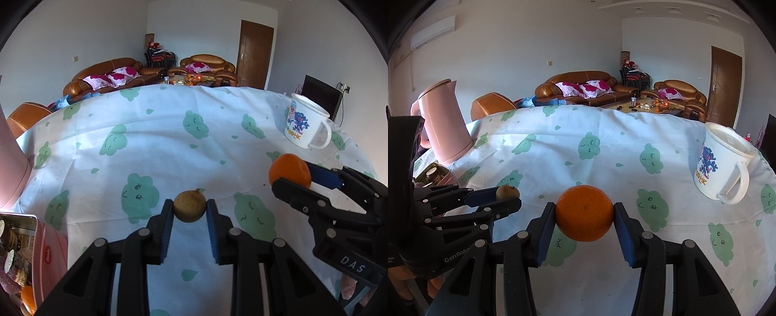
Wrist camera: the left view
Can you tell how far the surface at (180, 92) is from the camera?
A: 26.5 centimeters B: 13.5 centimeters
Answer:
A
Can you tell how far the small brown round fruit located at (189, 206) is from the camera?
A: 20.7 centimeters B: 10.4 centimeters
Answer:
B
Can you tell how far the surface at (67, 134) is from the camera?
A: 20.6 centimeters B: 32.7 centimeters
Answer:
A
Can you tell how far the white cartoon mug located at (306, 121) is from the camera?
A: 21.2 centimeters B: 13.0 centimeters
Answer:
A
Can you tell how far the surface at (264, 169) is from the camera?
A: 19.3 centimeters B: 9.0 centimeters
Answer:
A
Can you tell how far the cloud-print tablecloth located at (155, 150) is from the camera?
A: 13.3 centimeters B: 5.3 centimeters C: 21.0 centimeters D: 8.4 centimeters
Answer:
C
